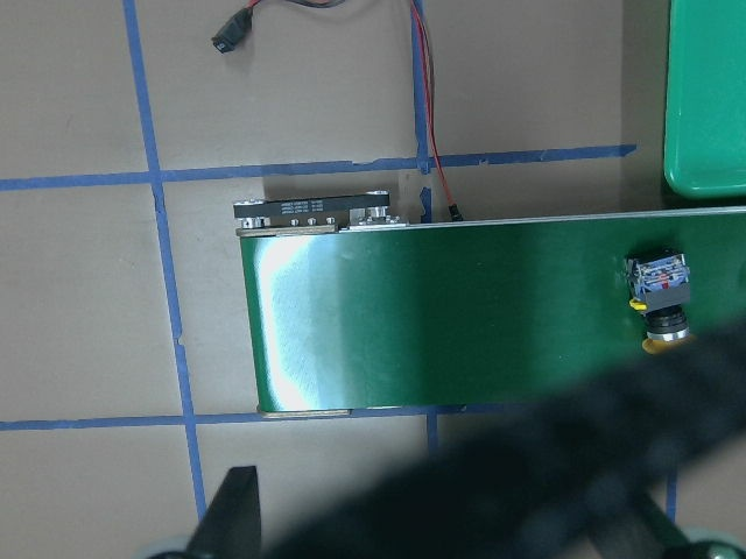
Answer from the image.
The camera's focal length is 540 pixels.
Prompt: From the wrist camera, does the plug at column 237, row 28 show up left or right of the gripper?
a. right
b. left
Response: b

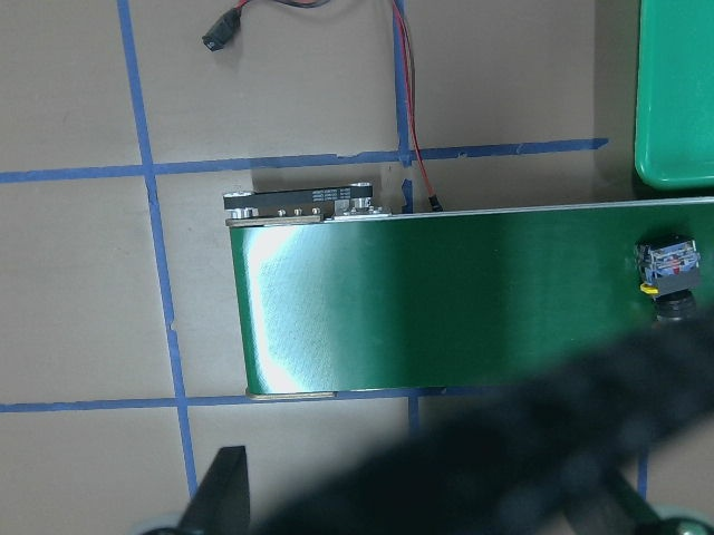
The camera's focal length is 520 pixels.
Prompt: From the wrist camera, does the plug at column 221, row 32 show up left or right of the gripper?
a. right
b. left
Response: b

